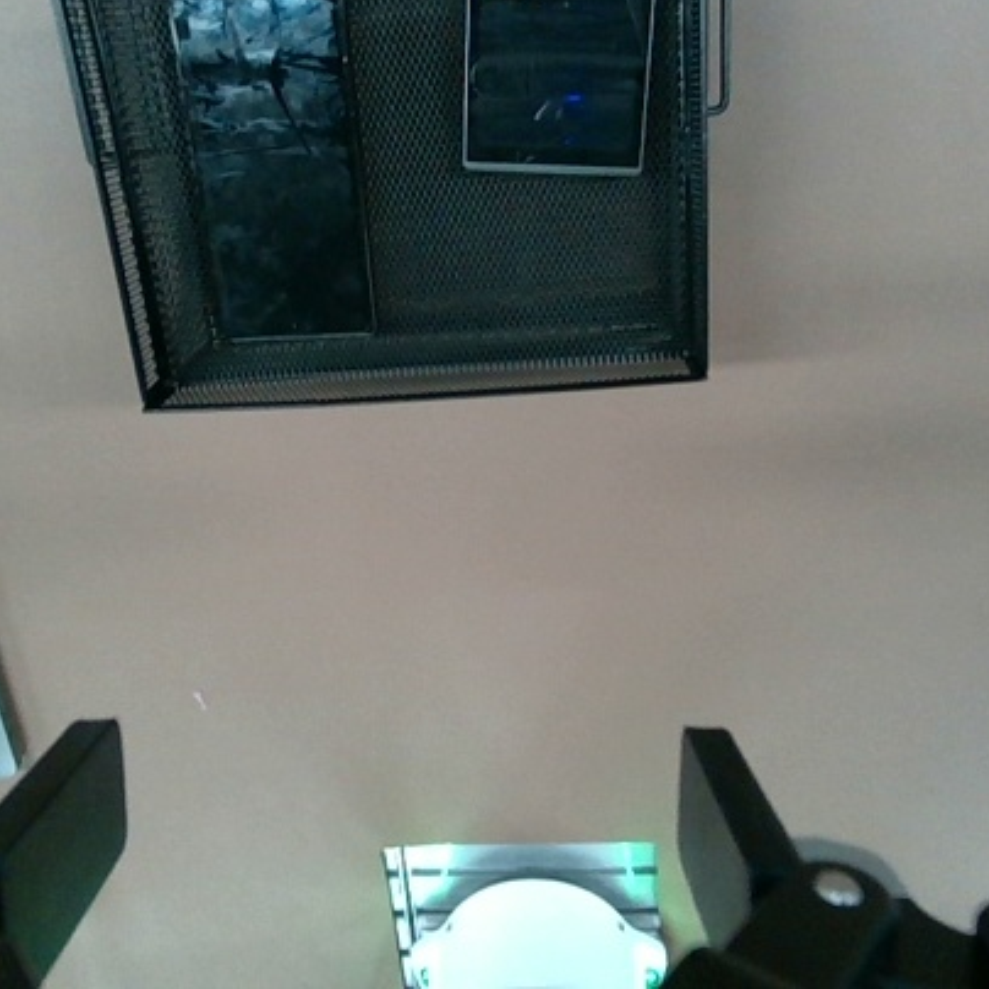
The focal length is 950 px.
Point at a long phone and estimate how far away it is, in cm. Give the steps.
Pixel: (268, 143)
Endpoints: (194, 152), (348, 138)
Span in pixels = √((348 - 194)² + (152 - 138)²) = 155 px
Real span ≈ 6.8 cm
Distance = focal length × real span / span in pixels = 950 × 6.8 / 155 = 41.7 cm
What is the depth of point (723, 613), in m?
0.60
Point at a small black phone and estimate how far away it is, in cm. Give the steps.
Pixel: (559, 64)
Endpoints: (465, 58), (651, 63)
Span in pixels = √((651 - 465)² + (63 - 58)²) = 186 px
Real span ≈ 7.3 cm
Distance = focal length × real span / span in pixels = 950 × 7.3 / 186 = 37.3 cm
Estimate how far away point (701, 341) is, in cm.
40.4
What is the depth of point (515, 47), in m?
0.37
